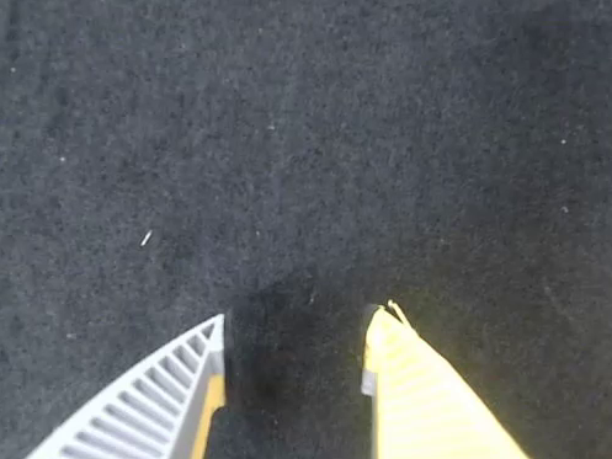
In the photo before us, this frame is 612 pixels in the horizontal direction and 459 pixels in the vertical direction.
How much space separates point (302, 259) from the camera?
0.138 m

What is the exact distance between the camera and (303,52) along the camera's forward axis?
0.464 feet

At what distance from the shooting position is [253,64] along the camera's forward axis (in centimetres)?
14.0

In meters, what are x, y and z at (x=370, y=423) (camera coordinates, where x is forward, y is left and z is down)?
(0.138, -0.016, 0.048)

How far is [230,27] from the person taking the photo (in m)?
0.139

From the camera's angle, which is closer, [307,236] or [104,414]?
[104,414]

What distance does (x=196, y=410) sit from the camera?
3.81 inches

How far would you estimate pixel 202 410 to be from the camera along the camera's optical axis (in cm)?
10.0

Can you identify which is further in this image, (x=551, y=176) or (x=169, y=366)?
(x=551, y=176)

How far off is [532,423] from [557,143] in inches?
2.79

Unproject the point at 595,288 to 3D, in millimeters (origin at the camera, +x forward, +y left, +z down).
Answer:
(148, -73, 15)

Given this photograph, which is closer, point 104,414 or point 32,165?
point 104,414

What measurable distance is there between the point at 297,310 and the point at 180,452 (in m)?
0.056

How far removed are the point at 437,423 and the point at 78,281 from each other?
87 millimetres

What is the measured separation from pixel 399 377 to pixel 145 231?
0.068 m

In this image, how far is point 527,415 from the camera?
0.473 feet

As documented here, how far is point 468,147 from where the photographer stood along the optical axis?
14.6 centimetres

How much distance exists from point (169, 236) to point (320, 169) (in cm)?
4.1

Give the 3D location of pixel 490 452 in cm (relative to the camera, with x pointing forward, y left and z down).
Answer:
(8.7, -2.8, 3.4)

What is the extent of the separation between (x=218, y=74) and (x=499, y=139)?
0.072m

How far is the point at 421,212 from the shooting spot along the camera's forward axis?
0.469ft
